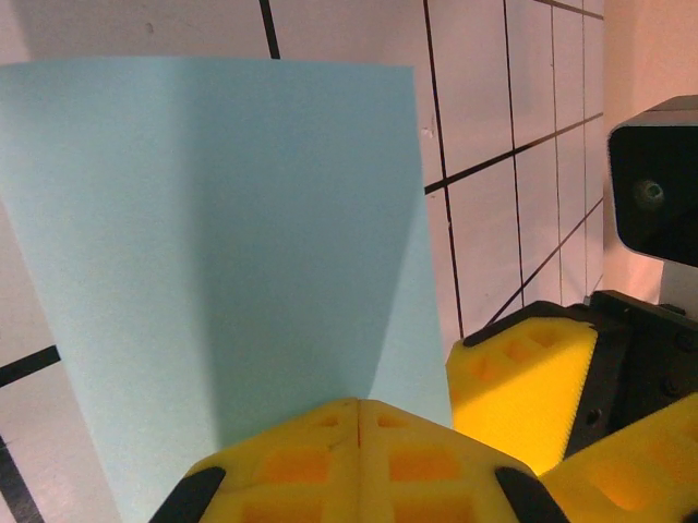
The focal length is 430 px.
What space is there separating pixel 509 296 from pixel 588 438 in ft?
0.553

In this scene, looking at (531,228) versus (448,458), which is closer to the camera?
(448,458)

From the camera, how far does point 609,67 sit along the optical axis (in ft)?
1.681

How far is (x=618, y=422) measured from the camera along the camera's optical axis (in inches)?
5.87

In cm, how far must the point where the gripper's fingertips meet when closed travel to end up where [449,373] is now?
4.8

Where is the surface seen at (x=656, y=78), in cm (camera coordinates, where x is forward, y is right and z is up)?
(51.4, 37.2, 22.3)

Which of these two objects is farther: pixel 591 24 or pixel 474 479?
pixel 591 24

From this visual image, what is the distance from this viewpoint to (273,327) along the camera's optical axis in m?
0.082

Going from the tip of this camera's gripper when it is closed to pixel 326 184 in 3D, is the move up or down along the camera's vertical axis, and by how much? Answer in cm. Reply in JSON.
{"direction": "up", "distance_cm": 5.0}

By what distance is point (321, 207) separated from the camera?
8.5 cm

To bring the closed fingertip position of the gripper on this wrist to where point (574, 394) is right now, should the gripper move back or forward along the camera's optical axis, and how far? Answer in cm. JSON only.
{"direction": "forward", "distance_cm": 4.1}

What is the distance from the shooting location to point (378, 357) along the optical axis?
0.098 metres

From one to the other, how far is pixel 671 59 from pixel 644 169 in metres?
0.527

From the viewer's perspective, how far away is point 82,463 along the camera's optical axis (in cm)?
10.1

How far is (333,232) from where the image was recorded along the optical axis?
0.088 metres

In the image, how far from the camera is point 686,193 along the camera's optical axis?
0.376 ft

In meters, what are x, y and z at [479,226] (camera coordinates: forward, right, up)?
(0.258, 0.079, 0.023)

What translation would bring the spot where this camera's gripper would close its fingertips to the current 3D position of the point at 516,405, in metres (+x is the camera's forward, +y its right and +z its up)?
(0.032, 0.048, -0.007)

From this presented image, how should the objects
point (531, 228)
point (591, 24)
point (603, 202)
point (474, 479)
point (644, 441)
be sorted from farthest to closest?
point (603, 202)
point (591, 24)
point (531, 228)
point (644, 441)
point (474, 479)

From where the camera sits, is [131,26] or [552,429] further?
[552,429]

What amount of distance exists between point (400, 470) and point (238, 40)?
0.393 ft

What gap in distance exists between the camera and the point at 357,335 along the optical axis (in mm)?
94

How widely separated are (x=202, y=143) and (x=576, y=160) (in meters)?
0.434

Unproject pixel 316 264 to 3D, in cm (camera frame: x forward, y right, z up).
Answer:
(8.6, -0.6, 0.0)

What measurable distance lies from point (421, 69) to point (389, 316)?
14.5cm

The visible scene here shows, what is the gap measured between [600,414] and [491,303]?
0.139 meters

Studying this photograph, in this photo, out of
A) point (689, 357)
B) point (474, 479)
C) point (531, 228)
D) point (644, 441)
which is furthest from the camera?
point (531, 228)
